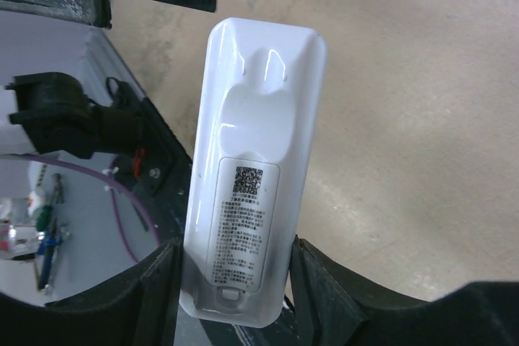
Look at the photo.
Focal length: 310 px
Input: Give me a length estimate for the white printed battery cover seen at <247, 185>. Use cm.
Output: about 5.1 centimetres
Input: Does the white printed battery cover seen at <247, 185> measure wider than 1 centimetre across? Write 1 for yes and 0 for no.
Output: 1
